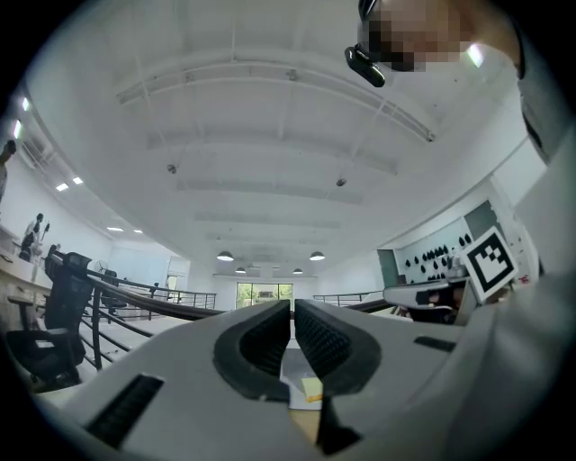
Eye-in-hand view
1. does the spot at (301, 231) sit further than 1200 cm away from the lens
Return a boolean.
false
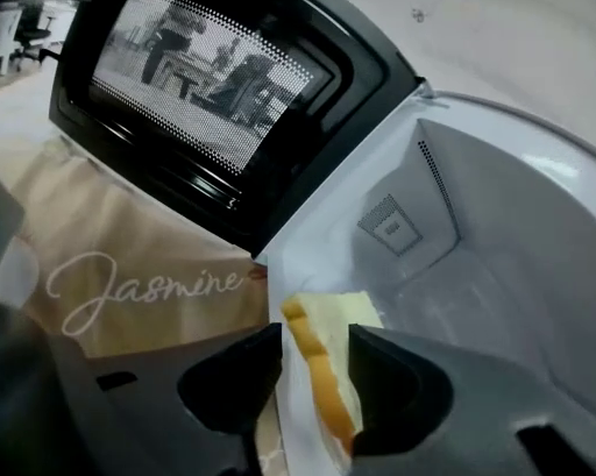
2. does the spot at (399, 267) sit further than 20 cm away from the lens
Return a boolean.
true
